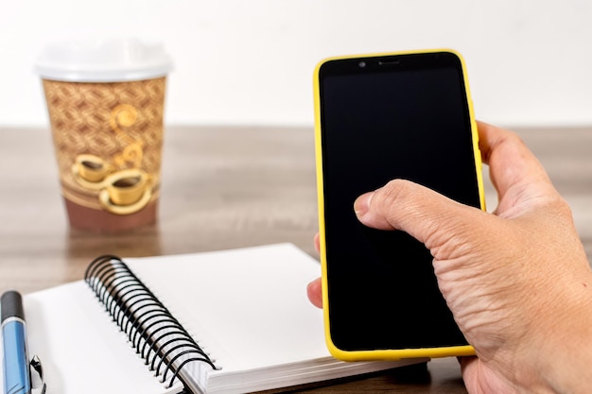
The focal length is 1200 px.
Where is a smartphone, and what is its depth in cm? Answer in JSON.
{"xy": [371, 155], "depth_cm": 60.4}
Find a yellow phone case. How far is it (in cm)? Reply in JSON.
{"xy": [322, 225], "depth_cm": 58.7}
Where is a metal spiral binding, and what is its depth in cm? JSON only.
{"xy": [144, 318], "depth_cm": 61.4}
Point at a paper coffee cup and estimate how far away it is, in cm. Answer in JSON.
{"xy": [106, 128], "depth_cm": 76.7}
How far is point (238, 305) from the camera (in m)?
0.63
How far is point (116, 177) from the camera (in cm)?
78.1
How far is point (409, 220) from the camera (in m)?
0.56
